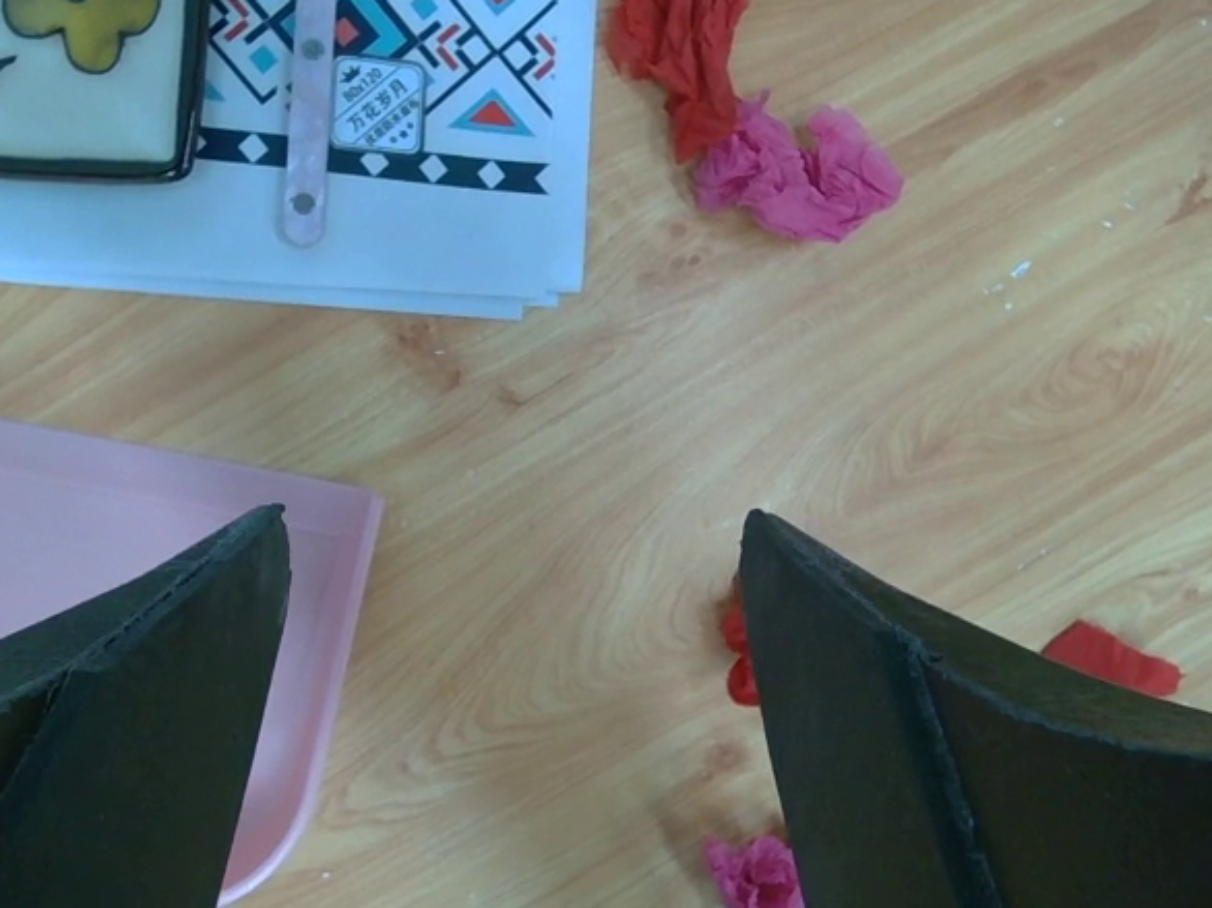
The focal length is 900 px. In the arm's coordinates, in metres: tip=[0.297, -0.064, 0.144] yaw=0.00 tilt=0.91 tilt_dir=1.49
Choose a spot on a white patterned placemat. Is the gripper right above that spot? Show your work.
White patterned placemat: pixel (414, 230)
Going straight down, the gripper lands at: (466, 482)
Gap right in the image: about -0.018 m
Gap up in the image: about 0.078 m
Image right, in the arm's axes = (cos(yaw), sin(yaw)) = (cos(0.00), sin(0.00)) = (1.000, 0.000)
Image up, in the arm's axes = (-sin(yaw), cos(yaw)) = (0.000, 1.000)
Move = gap right * image right + gap up * image up = -0.018 * (1.000, 0.000) + 0.078 * (0.000, 1.000) = (-0.018, 0.078) m
Target = tip + move = (0.297, -0.064) + (-0.018, 0.078) = (0.279, 0.014) m
Distance to move = sqrt((-0.018)^2 + 0.078^2) = 0.080 m
Lined up (within 0.02 m)? 0.080 >= 0.02, so no
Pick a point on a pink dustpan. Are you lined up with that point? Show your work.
Pink dustpan: pixel (23, 542)
Going straight down, the gripper lands at: (466, 482)
Gap right in the image: about -0.132 m
Gap up in the image: about -0.018 m
Image right, in the arm's axes = (cos(yaw), sin(yaw)) = (cos(0.00), sin(0.00)) = (1.000, 0.000)
Image up, in the arm's axes = (-sin(yaw), cos(yaw)) = (0.000, 1.000)
Move = gap right * image right + gap up * image up = -0.132 * (1.000, 0.000) + (-0.018) * (0.000, 1.000) = (-0.132, -0.018) m
Target = tip + move = (0.297, -0.064) + (-0.132, -0.018) = (0.165, -0.082) m
Distance to move = sqrt((-0.132)^2 + (-0.018)^2) = 0.133 m
Lined up (within 0.02 m)? 0.133 >= 0.02, so no
